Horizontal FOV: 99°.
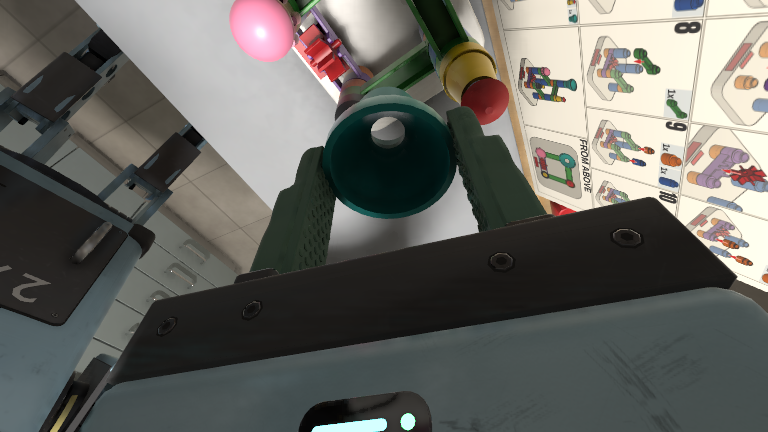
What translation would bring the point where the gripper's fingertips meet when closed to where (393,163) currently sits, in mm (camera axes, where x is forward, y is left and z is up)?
(15, -3, -5)

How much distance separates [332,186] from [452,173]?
0.170 feet

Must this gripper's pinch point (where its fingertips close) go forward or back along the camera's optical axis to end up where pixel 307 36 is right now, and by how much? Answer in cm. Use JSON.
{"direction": "forward", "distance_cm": 14.3}

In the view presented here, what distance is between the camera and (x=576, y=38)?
0.29m

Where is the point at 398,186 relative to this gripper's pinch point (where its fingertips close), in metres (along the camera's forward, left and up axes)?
(0.012, -0.005, -0.017)

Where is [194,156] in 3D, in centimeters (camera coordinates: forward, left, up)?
(75.3, 43.5, 13.7)

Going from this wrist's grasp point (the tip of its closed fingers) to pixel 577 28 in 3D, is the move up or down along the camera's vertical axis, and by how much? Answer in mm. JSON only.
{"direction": "up", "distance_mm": 132}

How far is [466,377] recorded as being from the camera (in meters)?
0.05

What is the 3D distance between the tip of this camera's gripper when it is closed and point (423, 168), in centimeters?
2.0

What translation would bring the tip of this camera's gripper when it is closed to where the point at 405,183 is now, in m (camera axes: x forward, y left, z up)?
(0.011, -0.008, -0.015)

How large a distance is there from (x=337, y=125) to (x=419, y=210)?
0.05 meters

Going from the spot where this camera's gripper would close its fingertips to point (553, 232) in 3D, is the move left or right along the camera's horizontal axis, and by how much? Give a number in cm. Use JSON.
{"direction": "right", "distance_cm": 2.9}

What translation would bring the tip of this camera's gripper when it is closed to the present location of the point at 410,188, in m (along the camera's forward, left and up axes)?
(0.010, -0.011, -0.018)

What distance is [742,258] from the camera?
0.30 metres

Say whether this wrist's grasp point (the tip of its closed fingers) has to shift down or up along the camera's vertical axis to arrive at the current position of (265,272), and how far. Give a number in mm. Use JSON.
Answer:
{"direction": "down", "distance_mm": 47}

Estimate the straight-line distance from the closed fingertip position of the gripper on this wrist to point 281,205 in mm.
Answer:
57

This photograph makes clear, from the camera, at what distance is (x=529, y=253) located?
59mm

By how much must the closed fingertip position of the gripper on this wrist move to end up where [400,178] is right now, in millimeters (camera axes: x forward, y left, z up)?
(12, -6, -13)

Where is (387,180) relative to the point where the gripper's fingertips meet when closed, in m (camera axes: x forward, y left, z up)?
(0.013, 0.000, -0.014)

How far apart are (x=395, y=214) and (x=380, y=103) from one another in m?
0.05
